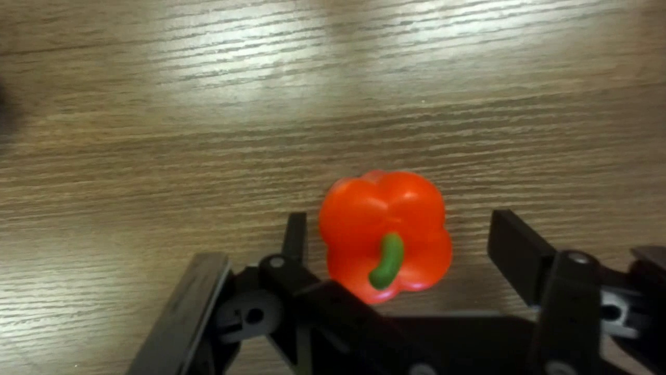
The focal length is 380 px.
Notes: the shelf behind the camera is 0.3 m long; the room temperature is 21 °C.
Q: If I drew a straight line from the spot at (x=4, y=169) to the spot at (x=341, y=173), how long would it be (m)?
A: Approximately 0.170 metres
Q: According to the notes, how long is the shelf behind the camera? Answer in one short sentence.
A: The shelf behind the camera is 0.3 m long.
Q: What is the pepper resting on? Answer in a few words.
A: a wood-grain surface
Q: Measure the pepper near (x=375, y=208) to the spot at (x=360, y=270), straight line. Give it in m.
A: Approximately 0.025 metres
Q: How far does the camera sit from the spot at (x=4, y=169) (m)?
A: Approximately 0.193 metres
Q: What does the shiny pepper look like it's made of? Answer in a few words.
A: smooth, shiny plastic
Q: Is the pepper near (x=375, y=208) farther from the camera than the spot at (x=162, y=280)? (yes/no)
A: No
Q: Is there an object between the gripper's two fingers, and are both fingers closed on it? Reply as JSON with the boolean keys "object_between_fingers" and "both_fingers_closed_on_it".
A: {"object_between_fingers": true, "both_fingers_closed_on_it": false}
